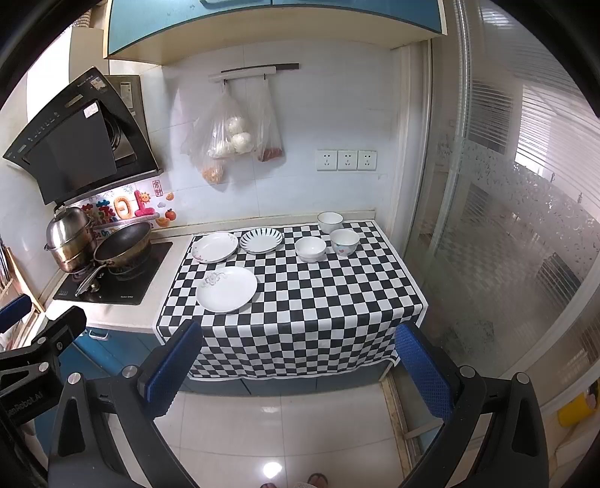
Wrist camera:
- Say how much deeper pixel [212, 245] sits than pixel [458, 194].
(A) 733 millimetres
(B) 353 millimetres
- B
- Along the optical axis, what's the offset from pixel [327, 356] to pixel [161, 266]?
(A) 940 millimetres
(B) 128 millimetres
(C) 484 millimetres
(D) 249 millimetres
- B
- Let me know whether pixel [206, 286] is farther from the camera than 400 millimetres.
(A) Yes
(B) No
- A
